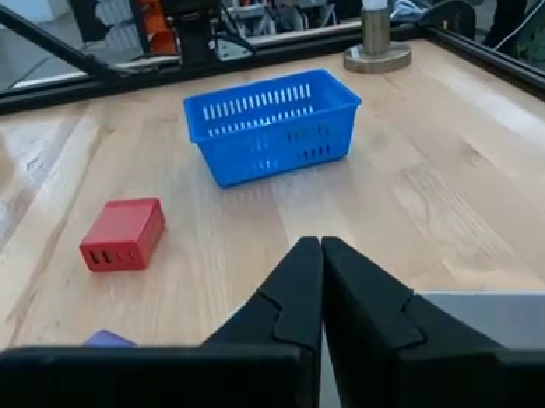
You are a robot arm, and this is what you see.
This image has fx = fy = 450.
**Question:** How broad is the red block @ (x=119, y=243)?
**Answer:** 58 millimeters

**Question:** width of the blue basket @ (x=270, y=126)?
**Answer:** 145 millimeters

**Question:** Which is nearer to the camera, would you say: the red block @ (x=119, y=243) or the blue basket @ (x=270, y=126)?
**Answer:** The red block

